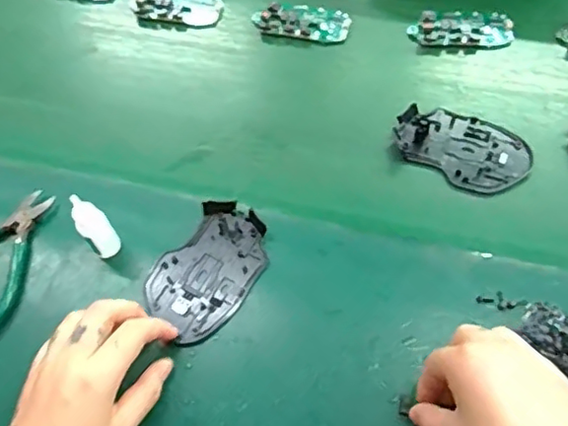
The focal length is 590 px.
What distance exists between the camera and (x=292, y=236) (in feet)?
1.55

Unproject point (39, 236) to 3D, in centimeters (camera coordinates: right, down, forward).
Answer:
(-20.4, 1.9, 49.1)

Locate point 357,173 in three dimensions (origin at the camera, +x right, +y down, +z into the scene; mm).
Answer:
(64, -35, 510)

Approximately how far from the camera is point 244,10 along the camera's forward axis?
63.3 centimetres

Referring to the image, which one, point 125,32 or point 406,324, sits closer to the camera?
point 406,324

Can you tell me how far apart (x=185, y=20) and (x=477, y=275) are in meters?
0.40

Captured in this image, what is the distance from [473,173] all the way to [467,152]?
0.02 metres

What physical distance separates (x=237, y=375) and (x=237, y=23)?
0.37 metres

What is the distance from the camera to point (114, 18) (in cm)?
63.2

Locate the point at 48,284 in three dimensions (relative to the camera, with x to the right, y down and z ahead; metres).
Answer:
(-0.188, 0.057, 0.467)

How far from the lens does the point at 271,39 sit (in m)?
0.60

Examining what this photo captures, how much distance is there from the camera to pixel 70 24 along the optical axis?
626 mm

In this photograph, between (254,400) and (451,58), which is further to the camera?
(451,58)

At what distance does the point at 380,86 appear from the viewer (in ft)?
1.82

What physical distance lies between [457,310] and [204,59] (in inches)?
13.74

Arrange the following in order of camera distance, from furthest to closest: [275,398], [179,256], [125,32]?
[125,32]
[179,256]
[275,398]

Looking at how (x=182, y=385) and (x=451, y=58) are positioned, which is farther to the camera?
(x=451, y=58)

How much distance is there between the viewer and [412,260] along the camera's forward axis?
1.516 feet

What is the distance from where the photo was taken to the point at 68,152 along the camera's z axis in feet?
1.75

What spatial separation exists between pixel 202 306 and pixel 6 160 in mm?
238

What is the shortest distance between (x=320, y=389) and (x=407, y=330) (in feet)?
0.26

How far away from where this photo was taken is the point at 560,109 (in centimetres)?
53.0

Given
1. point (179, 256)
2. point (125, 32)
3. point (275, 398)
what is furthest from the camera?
point (125, 32)
